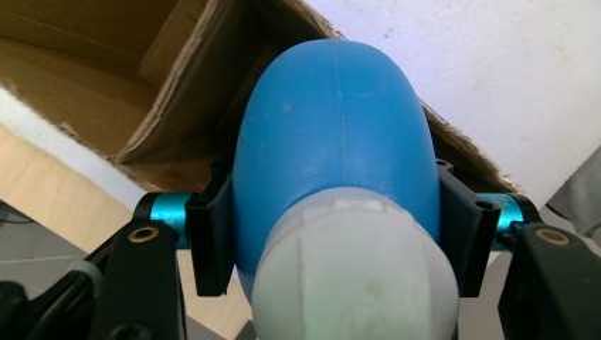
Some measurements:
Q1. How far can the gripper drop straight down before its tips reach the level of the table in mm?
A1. The drop is 184 mm.

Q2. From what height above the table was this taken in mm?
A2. The camera is at 294 mm.

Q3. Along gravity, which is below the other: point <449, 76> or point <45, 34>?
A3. It's point <449, 76>.

